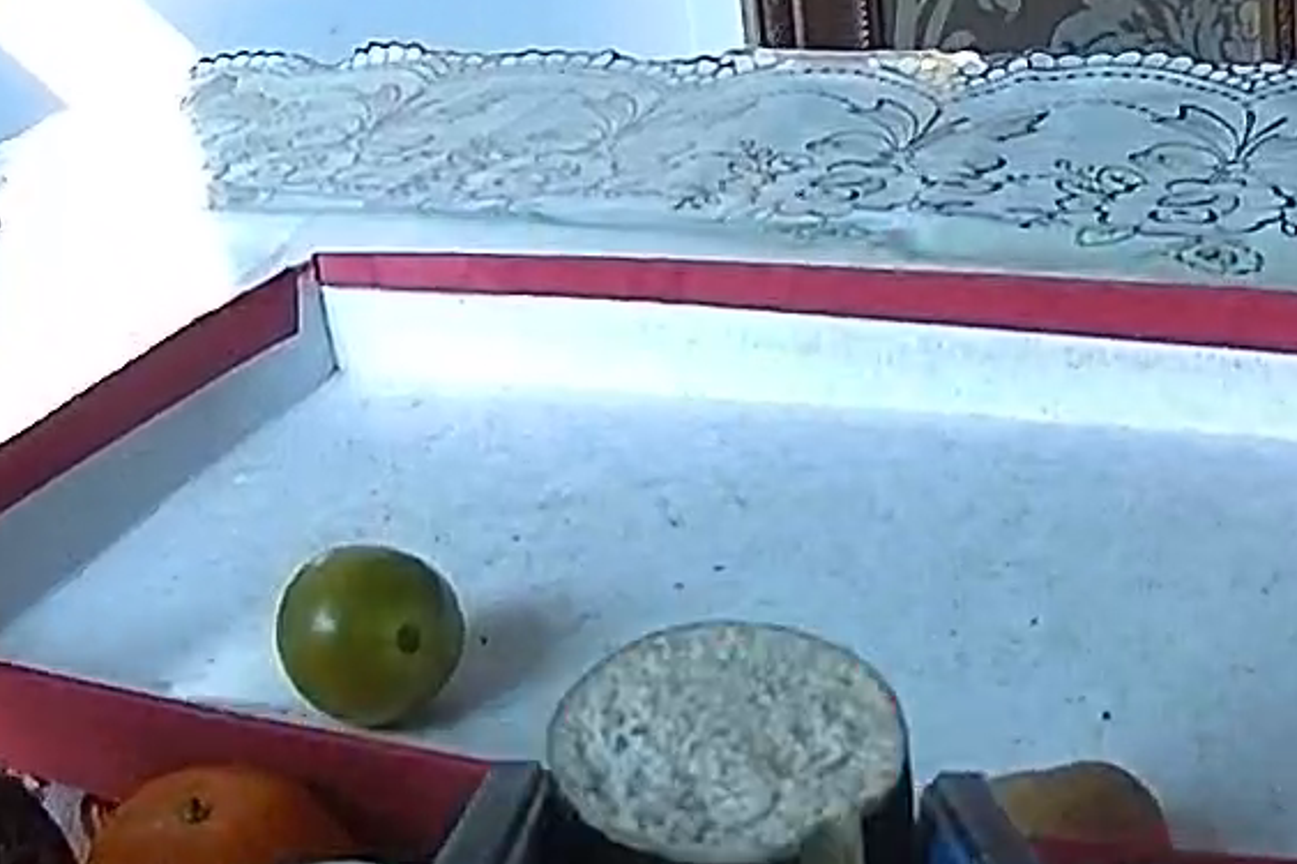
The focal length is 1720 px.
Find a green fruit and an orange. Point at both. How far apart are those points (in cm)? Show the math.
Green fruit: at (369, 627), depth ~ 29.8 cm
Orange: at (190, 835), depth ~ 23.8 cm
Gap across the image ~ 2.8 cm
Depth gap = 29.8 - 23.8 = 6.0 cm
Straight-line distance = sqrt(gap across the image**2 + depth gap**2) = sqrt(2.8**2 + 6.0**2) = 6.6 cm
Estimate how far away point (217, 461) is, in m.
0.419
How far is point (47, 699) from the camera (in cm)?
27.4
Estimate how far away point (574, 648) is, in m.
0.332
